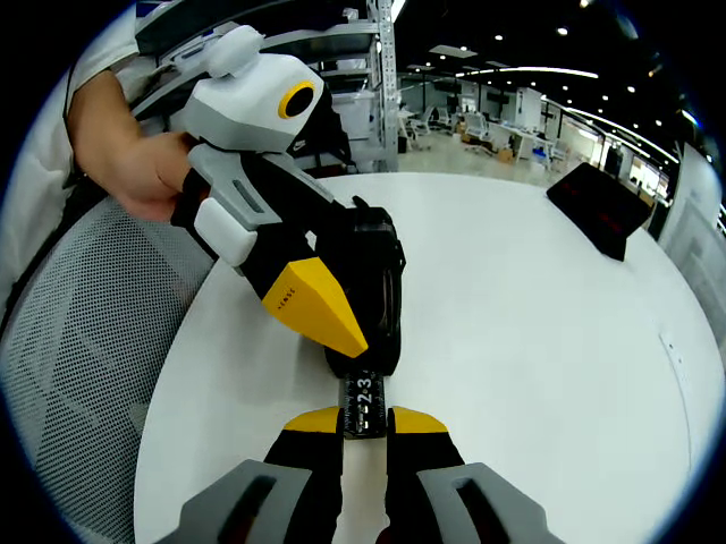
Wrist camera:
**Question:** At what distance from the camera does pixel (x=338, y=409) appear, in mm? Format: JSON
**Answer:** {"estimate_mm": 96}

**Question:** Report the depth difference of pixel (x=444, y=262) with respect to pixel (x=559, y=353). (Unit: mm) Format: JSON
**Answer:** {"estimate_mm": 93}

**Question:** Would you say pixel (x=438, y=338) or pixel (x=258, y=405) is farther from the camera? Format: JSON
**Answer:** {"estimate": "pixel (x=438, y=338)"}

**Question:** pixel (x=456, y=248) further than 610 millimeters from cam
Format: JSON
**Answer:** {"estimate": false}

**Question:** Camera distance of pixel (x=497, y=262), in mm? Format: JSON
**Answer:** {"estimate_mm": 235}

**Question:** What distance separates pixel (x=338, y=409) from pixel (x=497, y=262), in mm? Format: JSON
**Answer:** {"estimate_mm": 224}

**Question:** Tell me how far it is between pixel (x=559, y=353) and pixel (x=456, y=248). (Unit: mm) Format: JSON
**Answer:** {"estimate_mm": 159}

